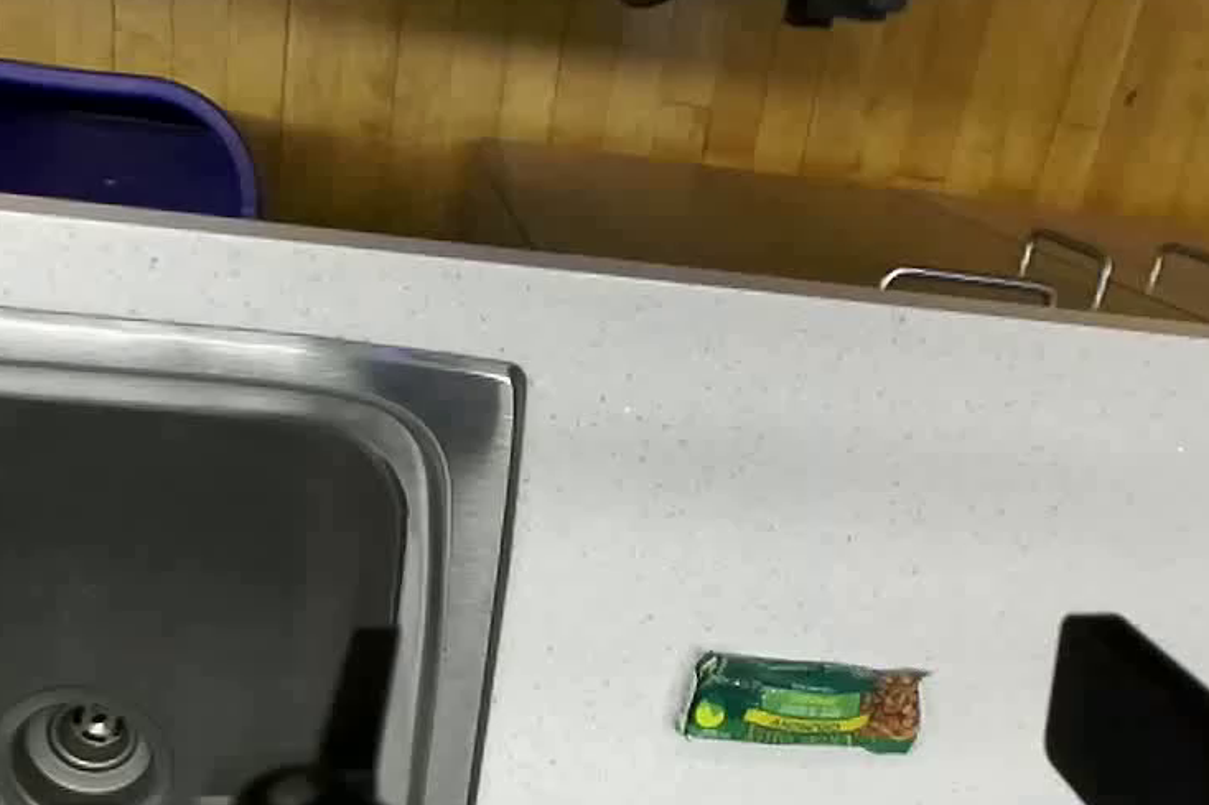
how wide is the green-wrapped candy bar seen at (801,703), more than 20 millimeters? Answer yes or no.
yes
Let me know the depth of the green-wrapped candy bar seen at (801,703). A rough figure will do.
about 603 millimeters
